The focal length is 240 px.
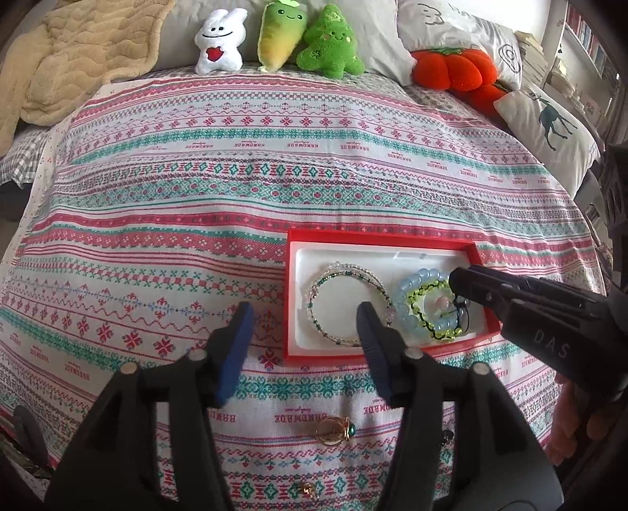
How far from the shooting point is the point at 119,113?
0.286 meters

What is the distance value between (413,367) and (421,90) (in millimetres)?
788

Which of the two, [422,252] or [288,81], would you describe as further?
[288,81]

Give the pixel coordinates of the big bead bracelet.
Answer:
[412, 283]

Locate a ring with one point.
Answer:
[334,432]

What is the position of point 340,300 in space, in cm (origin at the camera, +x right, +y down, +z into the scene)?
(2.6, 3.7, 16.8)

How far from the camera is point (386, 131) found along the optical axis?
32.4 cm

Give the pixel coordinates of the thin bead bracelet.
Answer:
[345,302]

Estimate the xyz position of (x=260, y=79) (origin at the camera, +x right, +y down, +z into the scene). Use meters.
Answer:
(-0.072, -0.282, 0.330)

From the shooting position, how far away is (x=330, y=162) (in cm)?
27.6

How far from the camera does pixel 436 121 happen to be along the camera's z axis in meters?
0.350

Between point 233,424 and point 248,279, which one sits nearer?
point 233,424

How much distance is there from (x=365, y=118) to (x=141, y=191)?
0.323 metres

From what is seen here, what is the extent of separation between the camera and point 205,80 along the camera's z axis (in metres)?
0.314

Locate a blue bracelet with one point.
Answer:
(431, 307)

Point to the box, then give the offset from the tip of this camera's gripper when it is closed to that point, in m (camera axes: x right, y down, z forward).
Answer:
(387,238), offset (0.066, -0.043, 0.052)

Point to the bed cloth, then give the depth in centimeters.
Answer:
(235, 188), 23.4 centimeters

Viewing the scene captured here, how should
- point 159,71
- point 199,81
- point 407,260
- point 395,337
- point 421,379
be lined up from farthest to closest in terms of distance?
point 159,71 > point 199,81 > point 407,260 > point 395,337 > point 421,379

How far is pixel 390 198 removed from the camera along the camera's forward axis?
251mm

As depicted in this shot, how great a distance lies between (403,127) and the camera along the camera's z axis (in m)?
0.332

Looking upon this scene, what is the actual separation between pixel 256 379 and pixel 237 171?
0.206m

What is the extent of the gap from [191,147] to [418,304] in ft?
1.054

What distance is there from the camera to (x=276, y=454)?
12.7cm
